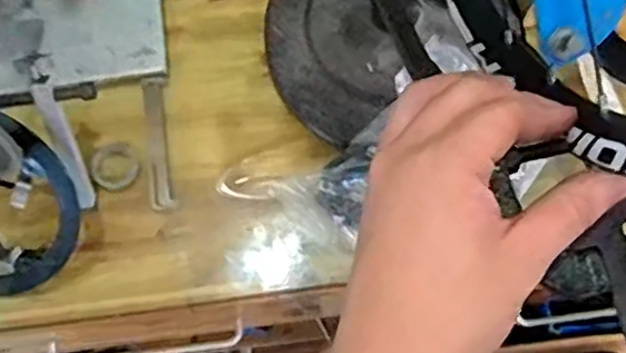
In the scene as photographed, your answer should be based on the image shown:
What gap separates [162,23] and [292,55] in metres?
0.145

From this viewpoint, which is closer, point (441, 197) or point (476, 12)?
point (441, 197)

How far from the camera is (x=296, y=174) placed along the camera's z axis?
668mm

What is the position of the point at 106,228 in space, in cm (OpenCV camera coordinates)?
(-19.3, 4.9, 66.4)

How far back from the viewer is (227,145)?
684mm

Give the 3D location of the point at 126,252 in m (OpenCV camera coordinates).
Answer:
(-0.173, 0.070, 0.659)

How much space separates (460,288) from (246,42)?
51.0cm

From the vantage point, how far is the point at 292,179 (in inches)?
25.49

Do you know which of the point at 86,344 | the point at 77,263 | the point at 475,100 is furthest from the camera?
the point at 86,344

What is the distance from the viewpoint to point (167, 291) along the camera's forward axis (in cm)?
65.2

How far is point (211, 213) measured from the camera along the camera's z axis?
26.04 inches

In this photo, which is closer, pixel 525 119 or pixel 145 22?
pixel 525 119

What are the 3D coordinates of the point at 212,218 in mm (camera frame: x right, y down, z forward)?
(-94, 40, 661)

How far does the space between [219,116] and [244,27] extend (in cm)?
10.2

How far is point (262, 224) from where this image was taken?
65.5 cm

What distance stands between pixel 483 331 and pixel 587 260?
0.194 feet

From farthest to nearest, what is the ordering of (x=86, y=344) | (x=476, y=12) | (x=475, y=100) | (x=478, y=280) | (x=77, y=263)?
1. (x=86, y=344)
2. (x=77, y=263)
3. (x=476, y=12)
4. (x=475, y=100)
5. (x=478, y=280)

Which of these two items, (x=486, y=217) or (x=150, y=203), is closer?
(x=486, y=217)

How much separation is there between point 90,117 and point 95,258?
0.137 meters

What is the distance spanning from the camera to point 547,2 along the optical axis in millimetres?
282

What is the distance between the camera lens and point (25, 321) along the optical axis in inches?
25.57

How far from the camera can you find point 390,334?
270 millimetres

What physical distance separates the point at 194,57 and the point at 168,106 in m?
0.059
